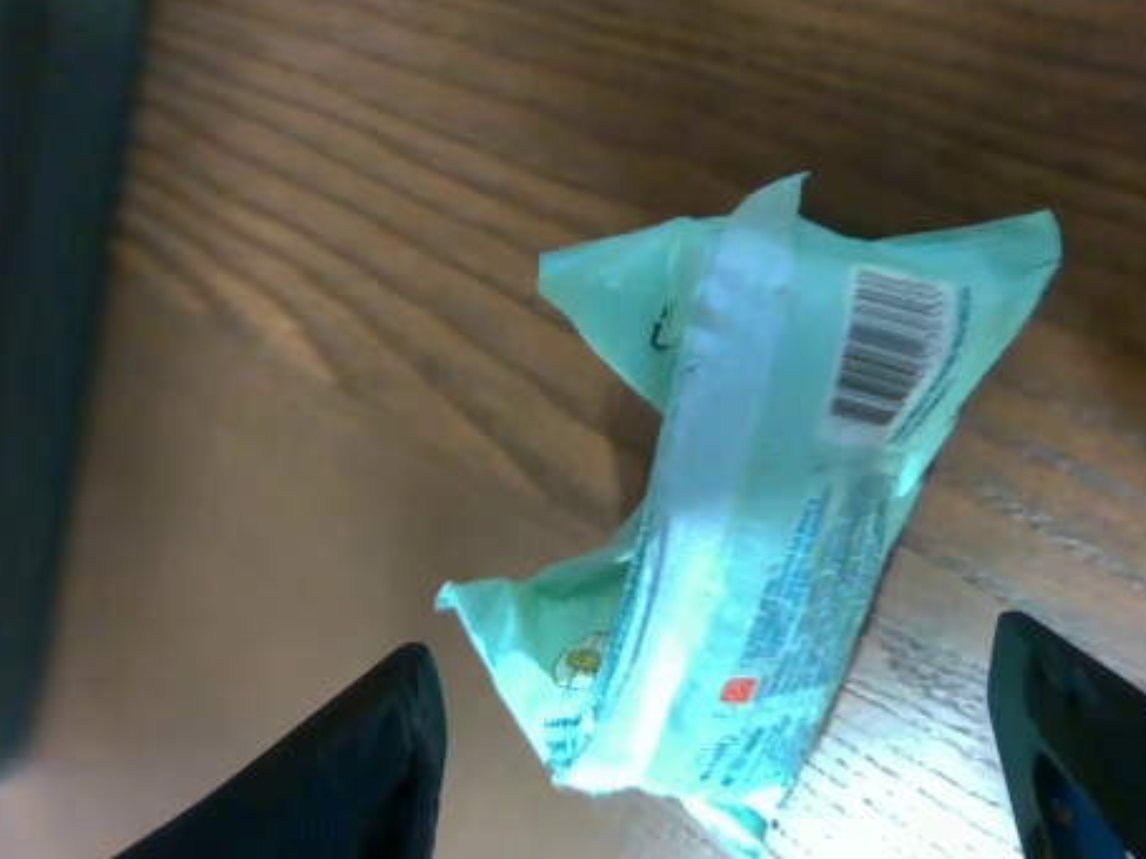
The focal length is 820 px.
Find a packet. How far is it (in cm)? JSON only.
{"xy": [809, 341], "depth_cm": 11.8}
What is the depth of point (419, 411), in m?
0.205
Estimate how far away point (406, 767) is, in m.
0.085
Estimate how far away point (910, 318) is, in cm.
12.1
